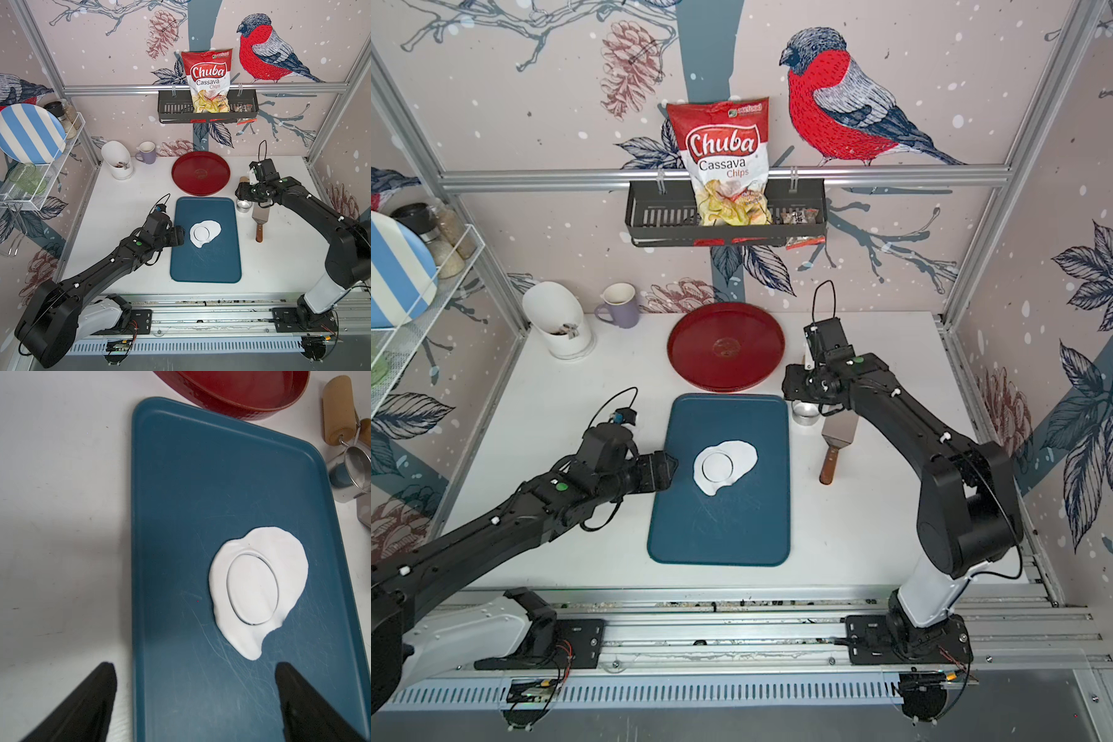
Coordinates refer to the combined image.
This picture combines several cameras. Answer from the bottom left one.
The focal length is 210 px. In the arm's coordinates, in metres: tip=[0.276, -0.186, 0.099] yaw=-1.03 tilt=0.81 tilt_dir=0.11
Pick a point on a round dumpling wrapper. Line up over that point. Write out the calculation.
Round dumpling wrapper: at (253, 589)
Spot straight below the gripper: (156, 644)
Offset right in the picture ~ 0.095 m
Offset up in the picture ~ 0.043 m
Picture right, in the arm's axes = (cos(yaw), sin(yaw)) = (cos(-1.03), sin(-1.03)) = (0.515, -0.857)
Picture up, in the arm's axes = (-sin(yaw), cos(yaw)) = (0.857, 0.515)
Move = offset right * picture right + offset up * picture up = 0.095 * (0.515, -0.857) + 0.043 * (0.857, 0.515) = (0.086, -0.059) m
New position = tip + move = (0.276, -0.186) + (0.086, -0.059) = (0.362, -0.245) m
Distance to move = sqrt(0.086**2 + (-0.059)**2) = 0.104 m
Lined up already (within 0.02 m)? 0.104 >= 0.02, so no
